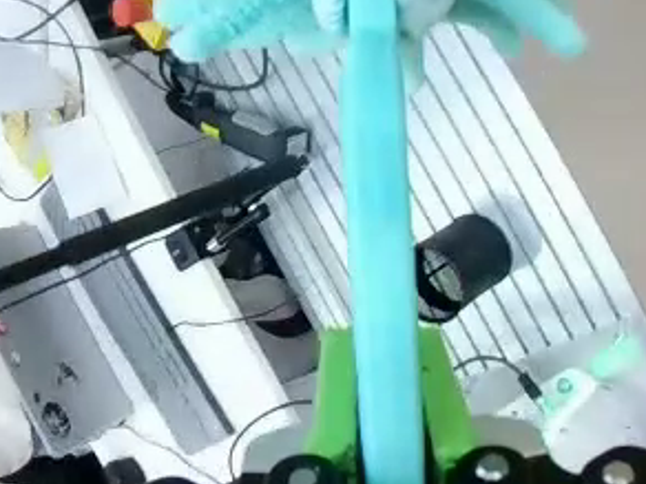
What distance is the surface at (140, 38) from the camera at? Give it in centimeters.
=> Estimated at 98 centimeters.
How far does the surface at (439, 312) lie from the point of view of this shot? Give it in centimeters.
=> Its depth is about 78 centimeters.
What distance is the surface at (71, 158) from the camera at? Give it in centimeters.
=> Around 102 centimeters.
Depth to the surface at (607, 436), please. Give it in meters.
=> 0.69 meters or so.
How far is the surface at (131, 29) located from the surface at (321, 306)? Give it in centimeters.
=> About 43 centimeters.
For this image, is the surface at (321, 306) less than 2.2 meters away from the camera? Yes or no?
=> Yes
